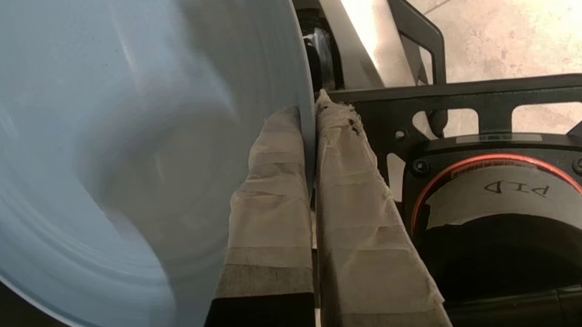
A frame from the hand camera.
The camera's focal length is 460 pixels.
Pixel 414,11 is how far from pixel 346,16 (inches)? 3.6
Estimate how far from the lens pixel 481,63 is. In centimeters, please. 80.7
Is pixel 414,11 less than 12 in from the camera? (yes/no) No.
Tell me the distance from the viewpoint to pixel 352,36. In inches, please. 23.8
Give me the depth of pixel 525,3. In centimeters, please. 74.6
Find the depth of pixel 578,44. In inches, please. 29.4
